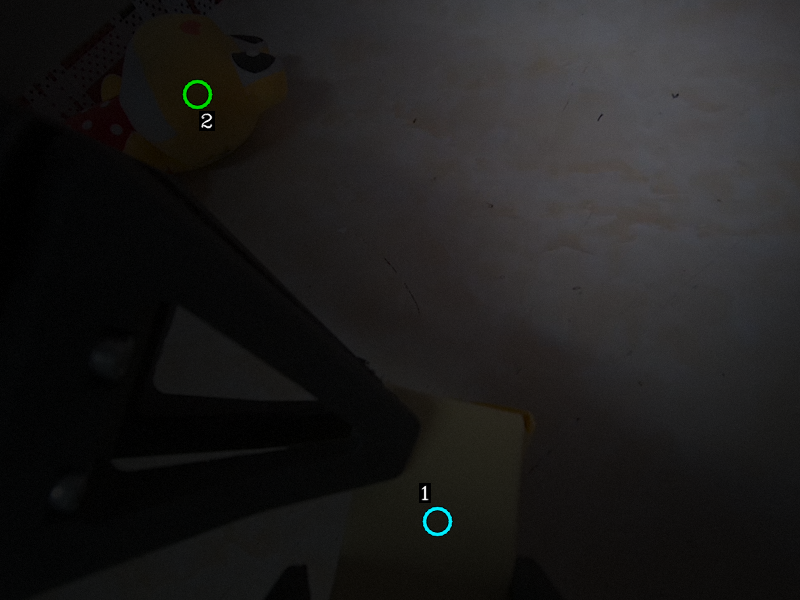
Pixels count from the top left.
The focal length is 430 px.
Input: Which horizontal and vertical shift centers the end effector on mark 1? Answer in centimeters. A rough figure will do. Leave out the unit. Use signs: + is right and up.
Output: 1, 1
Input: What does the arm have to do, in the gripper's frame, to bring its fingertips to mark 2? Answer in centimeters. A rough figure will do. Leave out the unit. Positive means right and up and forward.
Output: -13, 10, 26
